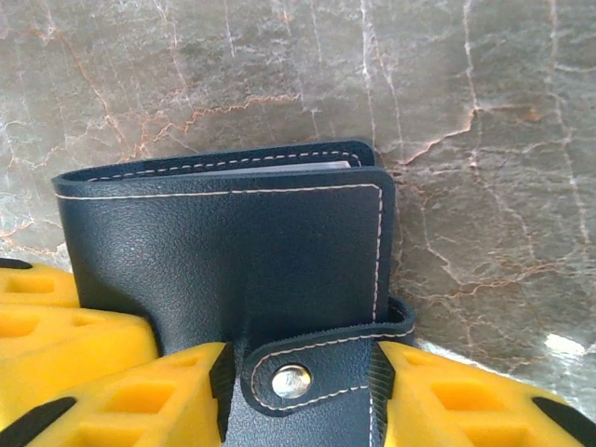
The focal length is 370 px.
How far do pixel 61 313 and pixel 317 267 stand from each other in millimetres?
60

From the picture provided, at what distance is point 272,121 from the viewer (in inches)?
3.90

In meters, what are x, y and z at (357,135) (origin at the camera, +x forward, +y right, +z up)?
(0.090, 0.014, 0.021)

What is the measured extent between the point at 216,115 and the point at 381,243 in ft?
0.201

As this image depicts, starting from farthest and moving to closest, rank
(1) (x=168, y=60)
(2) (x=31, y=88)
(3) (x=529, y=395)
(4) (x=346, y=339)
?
(2) (x=31, y=88) → (1) (x=168, y=60) → (4) (x=346, y=339) → (3) (x=529, y=395)

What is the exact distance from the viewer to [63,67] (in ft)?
0.426

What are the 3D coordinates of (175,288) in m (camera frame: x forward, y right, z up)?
(0.086, -0.030, -0.016)

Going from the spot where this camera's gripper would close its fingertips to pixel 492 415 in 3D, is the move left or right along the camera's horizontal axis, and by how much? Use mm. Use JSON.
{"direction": "right", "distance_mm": 30}

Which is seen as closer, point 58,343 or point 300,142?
point 58,343

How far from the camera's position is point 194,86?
0.107 meters

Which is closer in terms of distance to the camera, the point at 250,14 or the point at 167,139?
the point at 250,14

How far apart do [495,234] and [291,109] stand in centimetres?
5.9

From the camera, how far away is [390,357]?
3.11 inches

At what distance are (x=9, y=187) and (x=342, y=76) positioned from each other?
0.579 ft

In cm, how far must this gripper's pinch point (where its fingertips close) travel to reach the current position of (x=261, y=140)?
6.0

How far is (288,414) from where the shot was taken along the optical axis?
0.091 meters

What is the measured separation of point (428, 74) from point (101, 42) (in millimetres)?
104

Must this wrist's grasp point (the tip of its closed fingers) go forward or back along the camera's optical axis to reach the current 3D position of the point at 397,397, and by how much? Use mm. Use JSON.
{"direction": "back", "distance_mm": 21}

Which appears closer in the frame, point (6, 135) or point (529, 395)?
point (529, 395)

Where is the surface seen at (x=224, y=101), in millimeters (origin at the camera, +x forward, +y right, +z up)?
(104, -22, 34)

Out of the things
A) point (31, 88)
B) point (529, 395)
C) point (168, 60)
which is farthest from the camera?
point (31, 88)

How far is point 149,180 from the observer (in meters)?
0.077

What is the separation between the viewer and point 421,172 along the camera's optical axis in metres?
0.086

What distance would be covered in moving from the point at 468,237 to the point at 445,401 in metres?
0.037

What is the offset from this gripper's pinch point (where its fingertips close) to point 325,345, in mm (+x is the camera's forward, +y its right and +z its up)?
(-7, 5, 6)

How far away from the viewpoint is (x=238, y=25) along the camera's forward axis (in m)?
0.094

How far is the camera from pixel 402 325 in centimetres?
8.8
